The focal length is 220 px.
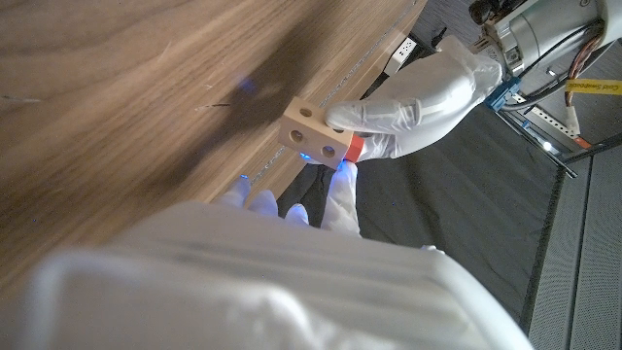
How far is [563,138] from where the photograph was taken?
1505mm

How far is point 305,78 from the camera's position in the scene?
11.69 inches

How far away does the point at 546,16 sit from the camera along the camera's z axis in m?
0.176

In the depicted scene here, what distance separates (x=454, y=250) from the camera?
0.681m

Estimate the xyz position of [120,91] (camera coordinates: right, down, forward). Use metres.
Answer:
(-0.104, -0.045, 0.116)

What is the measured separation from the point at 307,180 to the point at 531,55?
0.531m

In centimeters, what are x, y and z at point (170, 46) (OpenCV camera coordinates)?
(-8.3, -7.2, 12.4)

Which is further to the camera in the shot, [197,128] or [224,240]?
[197,128]

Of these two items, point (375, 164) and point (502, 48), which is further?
point (375, 164)

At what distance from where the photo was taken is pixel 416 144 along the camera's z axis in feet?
0.733

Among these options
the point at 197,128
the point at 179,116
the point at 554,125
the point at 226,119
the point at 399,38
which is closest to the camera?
the point at 179,116

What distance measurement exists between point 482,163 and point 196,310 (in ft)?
3.270

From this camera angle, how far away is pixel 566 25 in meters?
0.177

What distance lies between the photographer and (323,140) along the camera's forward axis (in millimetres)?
182

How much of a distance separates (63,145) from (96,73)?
0.038 m

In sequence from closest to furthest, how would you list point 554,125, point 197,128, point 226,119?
1. point 197,128
2. point 226,119
3. point 554,125

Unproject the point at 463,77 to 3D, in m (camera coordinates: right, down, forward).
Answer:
(0.123, -0.080, 0.179)

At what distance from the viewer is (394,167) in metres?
0.733

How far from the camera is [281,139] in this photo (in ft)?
0.624

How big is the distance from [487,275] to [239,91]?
2.785 ft

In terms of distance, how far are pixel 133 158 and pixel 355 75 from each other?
491 millimetres

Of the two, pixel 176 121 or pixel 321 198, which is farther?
pixel 321 198

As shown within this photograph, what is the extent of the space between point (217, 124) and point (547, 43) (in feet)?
0.954
